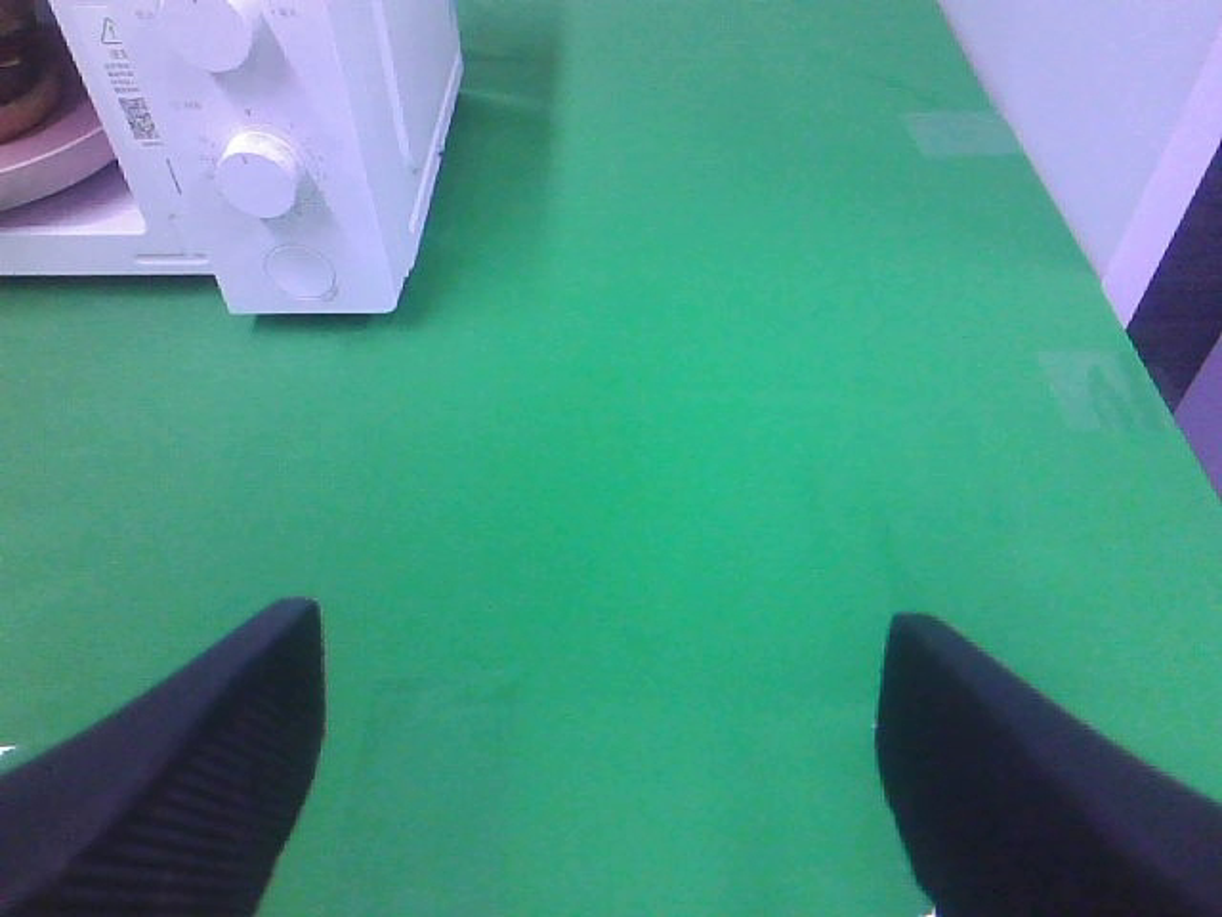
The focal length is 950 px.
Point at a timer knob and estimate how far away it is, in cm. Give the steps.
Pixel: (260, 176)
Edges: (245, 213), (273, 136)
Span in pixels = √((273 − 245)² + (213 − 136)²) = 82 px
Real span ≈ 3.9 cm
Distance = focal length × real span ÷ span in pixels = 950 × 3.9 ÷ 82 = 45.2 cm
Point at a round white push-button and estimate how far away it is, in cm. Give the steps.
Pixel: (298, 268)
Edges: (266, 272), (335, 272)
Span in pixels = 335 − 266 = 69 px
Real span ≈ 3.5 cm
Distance = focal length × real span ÷ span in pixels = 950 × 3.5 ÷ 69 = 48.2 cm
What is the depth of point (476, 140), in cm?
66.6
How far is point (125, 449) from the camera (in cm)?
48.0
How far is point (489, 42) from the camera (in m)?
0.764
